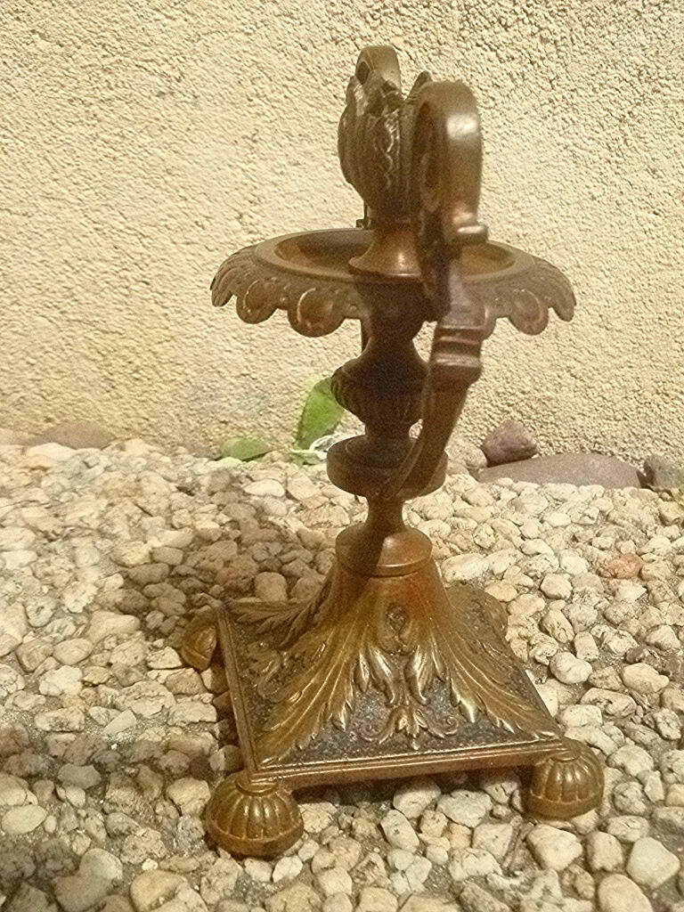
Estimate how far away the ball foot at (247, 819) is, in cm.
33.7
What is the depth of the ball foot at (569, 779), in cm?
35.4
